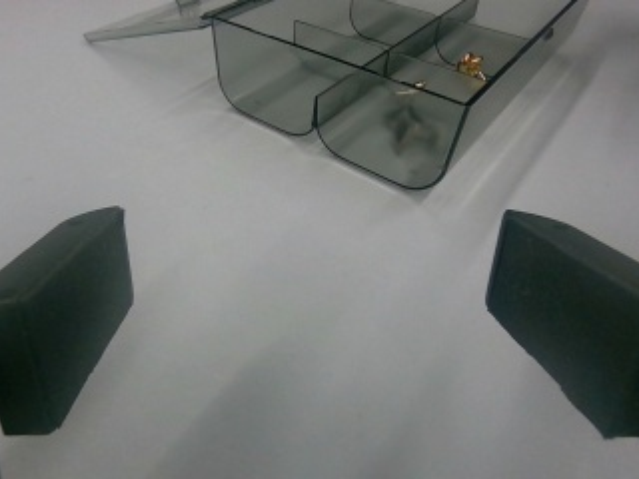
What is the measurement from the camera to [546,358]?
0.252 ft

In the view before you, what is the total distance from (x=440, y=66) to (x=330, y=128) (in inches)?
4.41

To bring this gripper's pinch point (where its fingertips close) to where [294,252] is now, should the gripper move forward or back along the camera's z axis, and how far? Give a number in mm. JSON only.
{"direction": "forward", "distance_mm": 46}

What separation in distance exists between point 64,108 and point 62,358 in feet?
0.635

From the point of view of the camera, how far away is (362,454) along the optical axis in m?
0.111

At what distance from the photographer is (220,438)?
110mm

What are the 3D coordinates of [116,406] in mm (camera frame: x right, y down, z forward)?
(-55, 46, 113)

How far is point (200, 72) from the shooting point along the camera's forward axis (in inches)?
9.80

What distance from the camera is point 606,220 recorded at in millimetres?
181

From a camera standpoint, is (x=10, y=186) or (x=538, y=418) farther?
(x=10, y=186)

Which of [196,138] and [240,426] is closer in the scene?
[240,426]

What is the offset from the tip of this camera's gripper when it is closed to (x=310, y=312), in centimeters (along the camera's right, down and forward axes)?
(-0.3, 2.1, 2.8)

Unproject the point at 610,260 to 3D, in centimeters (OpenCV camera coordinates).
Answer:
(4.4, 0.3, 6.9)

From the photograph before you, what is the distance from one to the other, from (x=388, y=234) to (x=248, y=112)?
0.098 metres

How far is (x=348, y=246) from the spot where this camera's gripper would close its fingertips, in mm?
51

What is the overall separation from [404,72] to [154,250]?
6.81 inches

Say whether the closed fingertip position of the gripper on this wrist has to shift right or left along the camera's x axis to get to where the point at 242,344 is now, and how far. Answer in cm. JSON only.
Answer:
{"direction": "left", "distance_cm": 2.3}

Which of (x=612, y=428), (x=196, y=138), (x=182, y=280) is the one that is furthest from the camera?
(x=196, y=138)

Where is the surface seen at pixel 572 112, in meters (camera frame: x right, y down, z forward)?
(0.132, -0.067, 0.239)

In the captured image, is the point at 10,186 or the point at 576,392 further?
the point at 10,186

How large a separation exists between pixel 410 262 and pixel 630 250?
0.272 ft

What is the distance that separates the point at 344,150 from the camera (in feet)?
0.629

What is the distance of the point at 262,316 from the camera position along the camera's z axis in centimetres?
13.8

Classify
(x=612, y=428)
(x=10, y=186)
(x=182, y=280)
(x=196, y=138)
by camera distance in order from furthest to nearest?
1. (x=196, y=138)
2. (x=10, y=186)
3. (x=182, y=280)
4. (x=612, y=428)

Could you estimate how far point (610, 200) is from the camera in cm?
19.1

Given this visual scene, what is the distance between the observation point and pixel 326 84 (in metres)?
0.175

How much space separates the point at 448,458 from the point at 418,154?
0.344 feet
